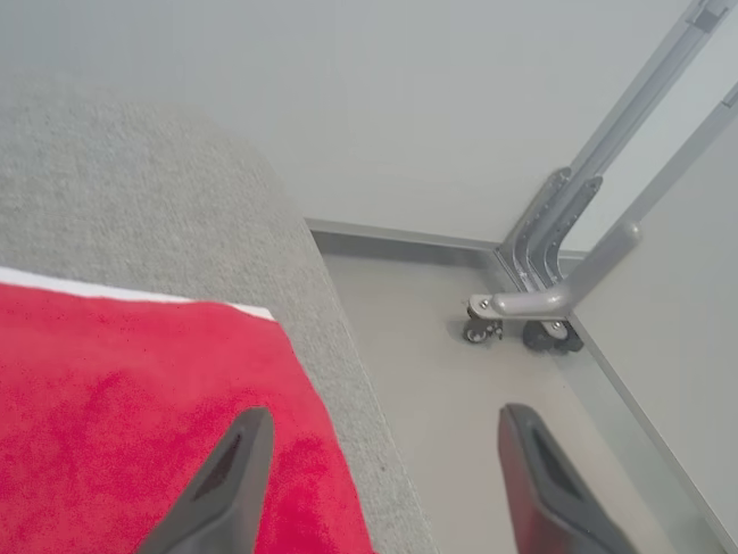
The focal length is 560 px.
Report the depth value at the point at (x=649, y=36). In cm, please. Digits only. 79.0
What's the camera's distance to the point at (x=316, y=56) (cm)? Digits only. 65.6
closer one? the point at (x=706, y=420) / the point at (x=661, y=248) point at (x=706, y=420)
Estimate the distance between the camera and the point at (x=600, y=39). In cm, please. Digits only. 76.6
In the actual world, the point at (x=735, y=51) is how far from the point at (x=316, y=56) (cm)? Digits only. 56.6
